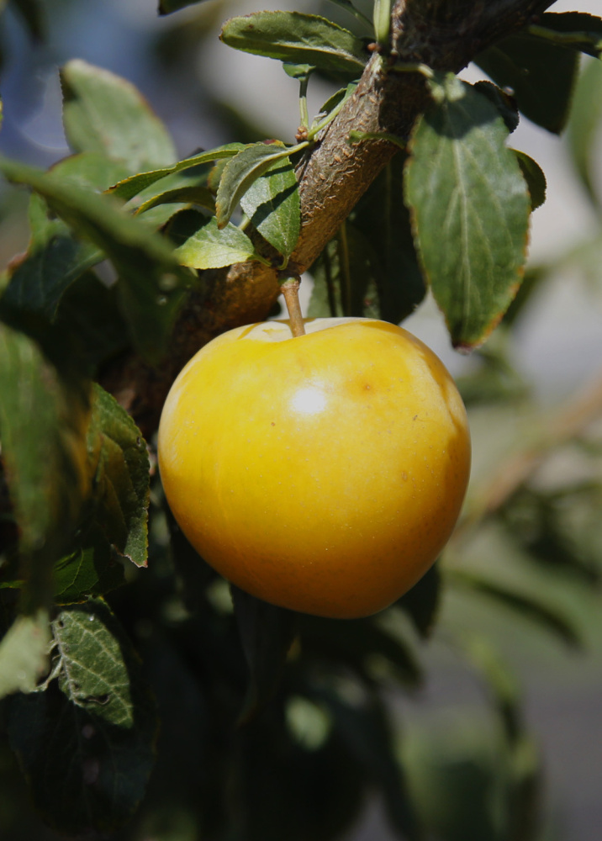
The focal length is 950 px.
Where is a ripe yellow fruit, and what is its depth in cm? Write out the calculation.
Pixel: (315, 462)
Endpoints: (164, 414), (459, 507)
Size in pixels = √((459 − 164)² + (507 − 414)²) = 309 px
Physical size ≈ 4.7 cm
Depth = focal length × physical size / size in pixels = 950 × 4.7 / 309 = 14.4 cm
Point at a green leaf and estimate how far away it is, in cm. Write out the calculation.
Pixel: (468, 210)
Endpoints: (453, 76), (478, 341)
Size in pixels = √((478 − 453)² + (341 − 76)²) = 266 px
Physical size ≈ 3.7 cm
Depth = focal length × physical size / size in pixels = 950 × 3.7 / 266 = 13.2 cm
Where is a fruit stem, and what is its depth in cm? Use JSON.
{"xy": [293, 304], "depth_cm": 15.5}
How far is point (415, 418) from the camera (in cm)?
14.4
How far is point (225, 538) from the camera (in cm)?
14.7
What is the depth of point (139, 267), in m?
0.113
